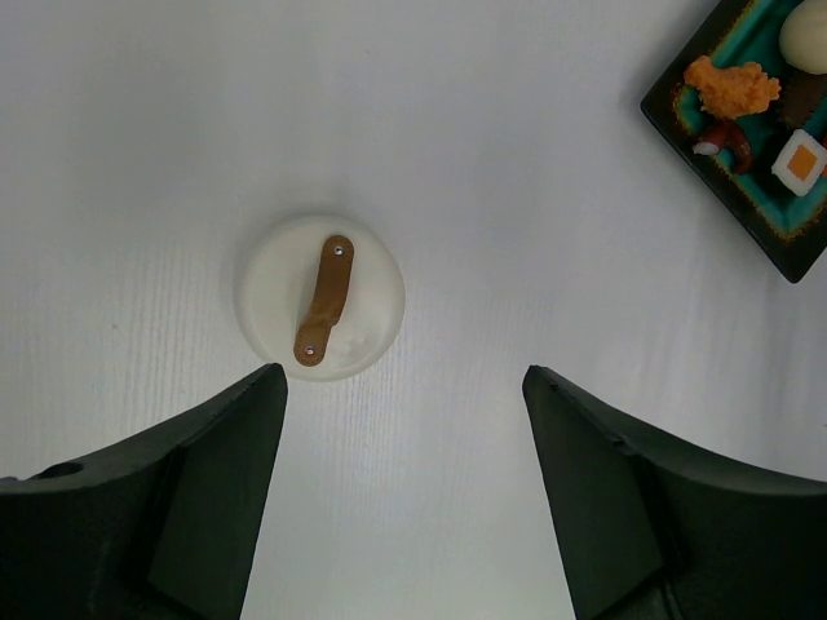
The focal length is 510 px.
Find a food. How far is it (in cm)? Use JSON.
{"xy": [737, 91], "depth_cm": 34.5}
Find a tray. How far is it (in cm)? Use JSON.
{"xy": [788, 225], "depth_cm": 40.5}
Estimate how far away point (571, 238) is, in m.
0.371
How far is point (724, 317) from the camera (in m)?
0.415
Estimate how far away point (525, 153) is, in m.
0.353
